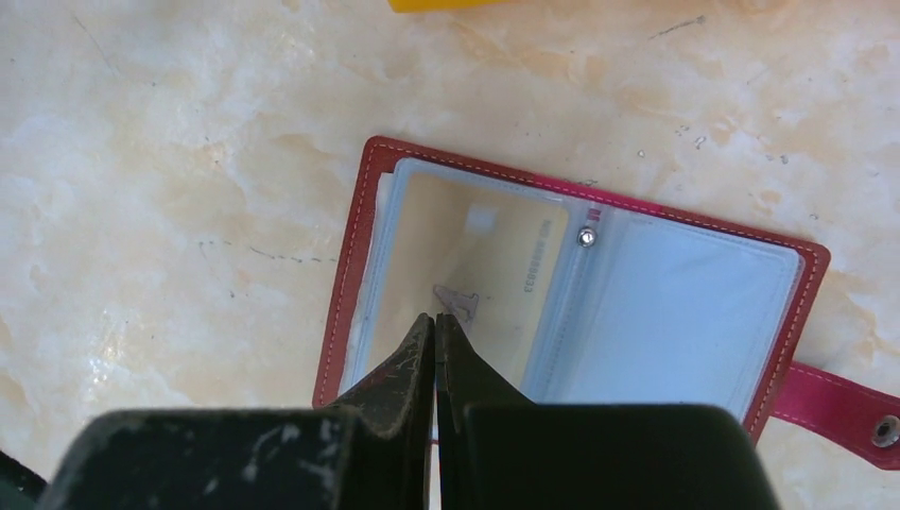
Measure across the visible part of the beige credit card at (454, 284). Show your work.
Actual size ≈ 5.6 cm
Edges: (387, 269), (543, 304)
Size in the image = √((543 − 387)² + (304 − 269)²) = 160 px
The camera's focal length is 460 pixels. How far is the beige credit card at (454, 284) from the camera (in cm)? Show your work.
Depth = focal length × actual size ÷ size in the image = 460 × 5.6 ÷ 160 = 16.1 cm
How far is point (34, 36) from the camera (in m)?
0.16
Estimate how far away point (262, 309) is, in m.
0.17
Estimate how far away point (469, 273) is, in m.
0.16
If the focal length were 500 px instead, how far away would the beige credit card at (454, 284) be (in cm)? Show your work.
Depth = focal length × actual size ÷ size in the image = 500 × 5.6 ÷ 160 = 17.5 cm
